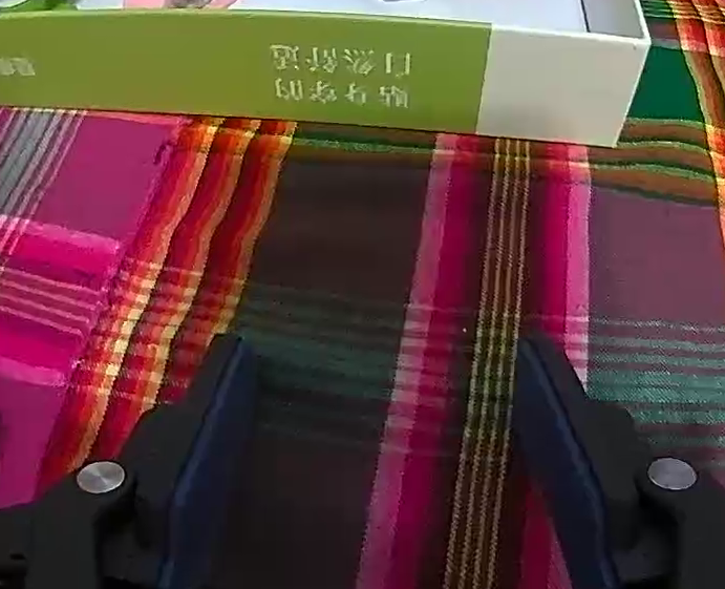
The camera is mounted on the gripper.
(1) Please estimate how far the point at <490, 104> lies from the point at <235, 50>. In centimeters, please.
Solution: 6.3 centimeters
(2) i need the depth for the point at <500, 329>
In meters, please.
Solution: 0.134 meters
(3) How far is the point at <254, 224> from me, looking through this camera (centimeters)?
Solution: 14.9 centimeters
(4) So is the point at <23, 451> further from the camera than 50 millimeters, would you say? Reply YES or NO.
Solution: YES
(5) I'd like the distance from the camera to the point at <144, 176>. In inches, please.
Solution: 6.2 inches
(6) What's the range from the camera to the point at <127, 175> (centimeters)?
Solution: 15.8 centimeters
